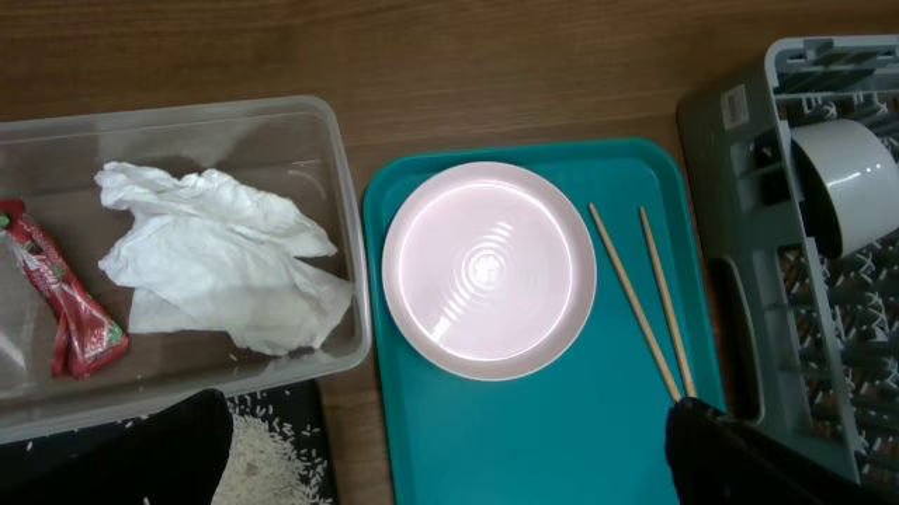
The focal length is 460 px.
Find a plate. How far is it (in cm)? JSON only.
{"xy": [488, 264], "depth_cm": 40.4}
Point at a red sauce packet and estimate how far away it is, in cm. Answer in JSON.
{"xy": [92, 338], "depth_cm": 33.3}
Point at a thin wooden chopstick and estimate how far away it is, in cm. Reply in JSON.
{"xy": [600, 226], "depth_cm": 43.2}
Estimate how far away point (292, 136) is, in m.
0.345
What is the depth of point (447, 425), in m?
0.385
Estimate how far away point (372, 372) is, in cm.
38.6
